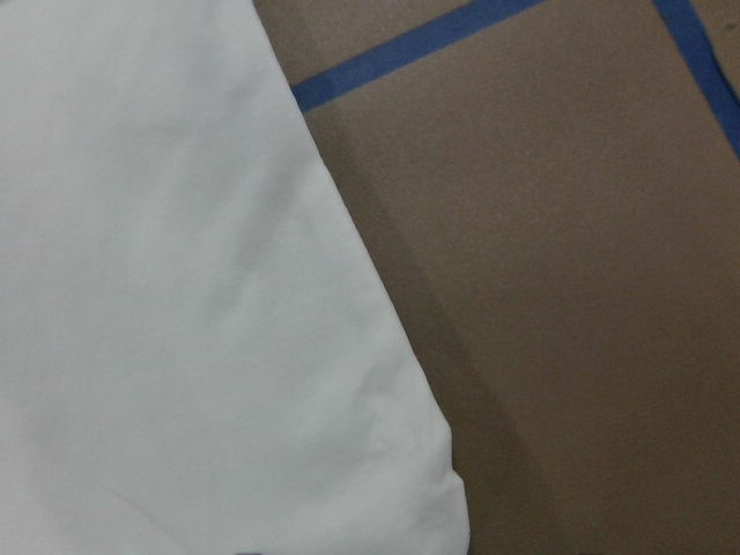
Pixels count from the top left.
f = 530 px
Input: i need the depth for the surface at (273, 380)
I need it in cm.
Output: About 16.1 cm
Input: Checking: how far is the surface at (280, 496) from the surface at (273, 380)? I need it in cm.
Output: About 3.3 cm
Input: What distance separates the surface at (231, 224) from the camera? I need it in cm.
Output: About 17.1 cm
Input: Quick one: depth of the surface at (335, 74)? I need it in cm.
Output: About 17.3 cm
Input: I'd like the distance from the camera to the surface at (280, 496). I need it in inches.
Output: About 6.1 in
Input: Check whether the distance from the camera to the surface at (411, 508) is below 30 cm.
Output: Yes
